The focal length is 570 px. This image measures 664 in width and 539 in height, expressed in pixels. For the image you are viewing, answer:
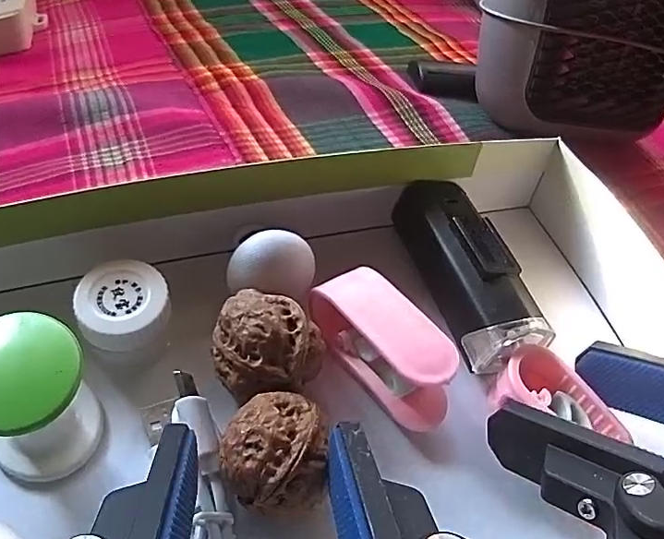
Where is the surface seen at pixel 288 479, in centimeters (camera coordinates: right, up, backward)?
(-0.9, -4.5, -11.7)

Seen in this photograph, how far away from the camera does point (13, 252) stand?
15.1 centimetres

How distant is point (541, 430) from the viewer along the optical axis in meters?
0.126

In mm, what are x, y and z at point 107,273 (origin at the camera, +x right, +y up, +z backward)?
(-62, -1, -149)

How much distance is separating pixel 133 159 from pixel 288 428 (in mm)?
141

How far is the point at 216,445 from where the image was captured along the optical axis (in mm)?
127

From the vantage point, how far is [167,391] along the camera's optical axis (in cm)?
14.9

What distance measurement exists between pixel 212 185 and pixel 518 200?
0.122 metres

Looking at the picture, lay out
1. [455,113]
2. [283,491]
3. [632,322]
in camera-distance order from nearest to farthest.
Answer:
1. [283,491]
2. [632,322]
3. [455,113]

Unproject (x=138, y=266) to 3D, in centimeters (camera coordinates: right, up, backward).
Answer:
(-5.4, 0.1, -15.2)

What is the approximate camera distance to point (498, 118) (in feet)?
0.845

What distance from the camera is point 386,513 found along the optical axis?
0.284ft

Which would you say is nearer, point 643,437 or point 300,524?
point 300,524

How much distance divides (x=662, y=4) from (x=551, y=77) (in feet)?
0.233

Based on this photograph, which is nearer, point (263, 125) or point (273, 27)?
point (263, 125)

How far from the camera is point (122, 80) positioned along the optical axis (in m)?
0.255

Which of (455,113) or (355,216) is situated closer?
(355,216)

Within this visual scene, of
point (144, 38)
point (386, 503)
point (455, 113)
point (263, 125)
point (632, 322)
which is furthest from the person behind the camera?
point (144, 38)

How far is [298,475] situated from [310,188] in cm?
9.1

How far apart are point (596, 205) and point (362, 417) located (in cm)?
11.3

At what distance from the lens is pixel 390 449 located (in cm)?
14.8

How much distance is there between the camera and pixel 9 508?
118mm

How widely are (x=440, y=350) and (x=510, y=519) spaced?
0.051 metres
